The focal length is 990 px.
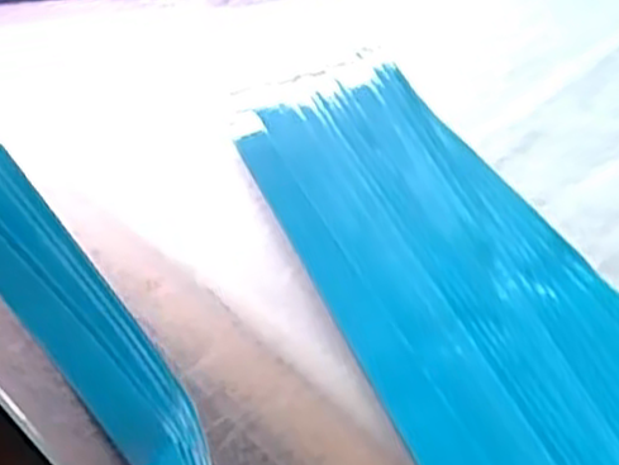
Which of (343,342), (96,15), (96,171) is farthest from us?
(96,171)

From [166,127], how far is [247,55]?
6.8 centimetres

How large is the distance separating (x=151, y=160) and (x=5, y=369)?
255 mm

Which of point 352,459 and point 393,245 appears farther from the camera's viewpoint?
point 393,245

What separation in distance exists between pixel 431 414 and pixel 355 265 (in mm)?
76

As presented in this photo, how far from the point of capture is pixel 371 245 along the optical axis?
1.355ft

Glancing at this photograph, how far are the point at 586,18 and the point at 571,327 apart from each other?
202 mm

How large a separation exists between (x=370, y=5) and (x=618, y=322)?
0.845 feet

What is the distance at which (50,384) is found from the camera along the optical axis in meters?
0.364

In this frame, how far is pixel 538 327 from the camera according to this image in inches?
15.15

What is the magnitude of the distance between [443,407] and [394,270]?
0.214 ft

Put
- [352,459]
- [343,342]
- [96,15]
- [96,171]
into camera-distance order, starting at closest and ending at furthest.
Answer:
[352,459], [343,342], [96,15], [96,171]

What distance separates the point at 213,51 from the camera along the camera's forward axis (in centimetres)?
56.8

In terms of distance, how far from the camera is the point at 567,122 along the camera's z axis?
472 mm

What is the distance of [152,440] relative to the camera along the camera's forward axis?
334 mm

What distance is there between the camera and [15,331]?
15.09 inches

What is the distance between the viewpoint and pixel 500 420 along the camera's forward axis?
0.355 m

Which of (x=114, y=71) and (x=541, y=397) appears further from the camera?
(x=114, y=71)

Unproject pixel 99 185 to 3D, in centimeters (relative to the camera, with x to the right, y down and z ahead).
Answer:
(-13.4, -3.0, 62.2)

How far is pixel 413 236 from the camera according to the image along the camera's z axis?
41.1 cm

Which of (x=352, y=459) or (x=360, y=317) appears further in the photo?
(x=360, y=317)

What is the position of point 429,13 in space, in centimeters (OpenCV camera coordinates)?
(7.1, -13.0, 60.3)

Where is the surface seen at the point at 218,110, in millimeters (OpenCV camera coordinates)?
(-56, -75, 606)
